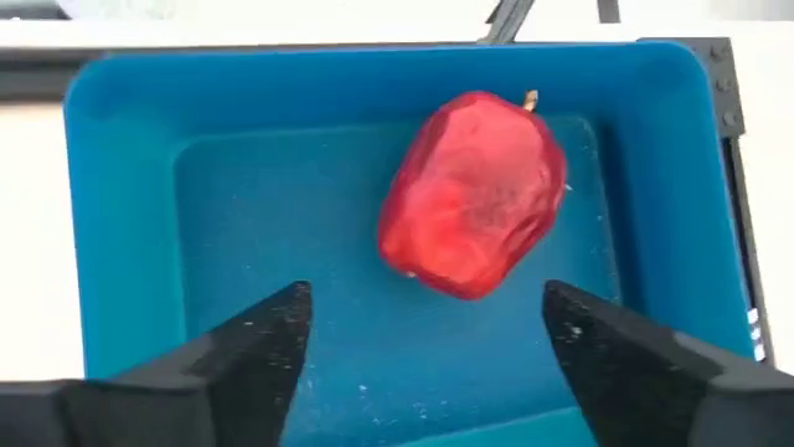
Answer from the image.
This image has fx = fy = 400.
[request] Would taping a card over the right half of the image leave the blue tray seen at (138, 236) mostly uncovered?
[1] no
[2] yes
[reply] [2] yes
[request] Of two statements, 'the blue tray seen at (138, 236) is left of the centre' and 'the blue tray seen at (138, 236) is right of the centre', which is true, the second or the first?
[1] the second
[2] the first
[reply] [2] the first
